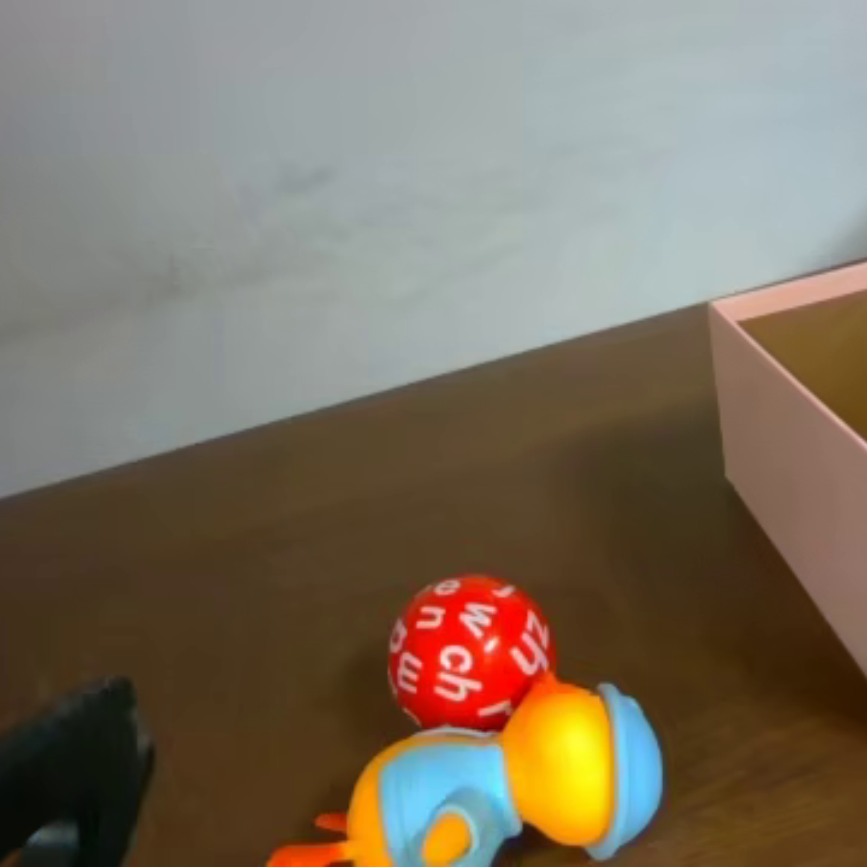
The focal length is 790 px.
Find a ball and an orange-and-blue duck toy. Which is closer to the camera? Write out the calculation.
Ball: pixel (470, 651), depth ≈ 28.7 cm
Orange-and-blue duck toy: pixel (562, 774), depth ≈ 24.5 cm
Compare the depths: 24.5 < 28.7
Closer: orange-and-blue duck toy
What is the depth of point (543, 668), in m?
0.297
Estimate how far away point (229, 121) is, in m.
0.535
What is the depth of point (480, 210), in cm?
59.1
